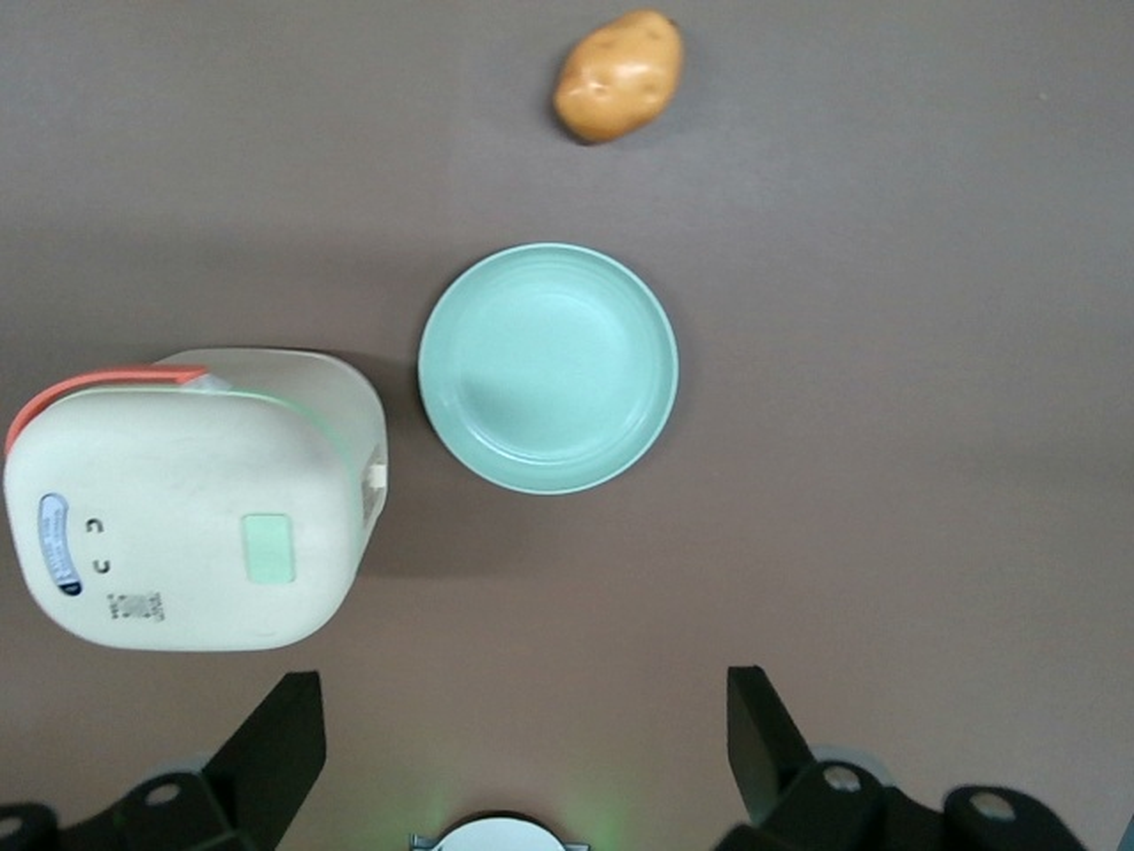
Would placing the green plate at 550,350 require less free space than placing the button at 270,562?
no
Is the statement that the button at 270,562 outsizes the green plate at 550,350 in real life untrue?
yes
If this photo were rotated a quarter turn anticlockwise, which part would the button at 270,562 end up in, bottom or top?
bottom
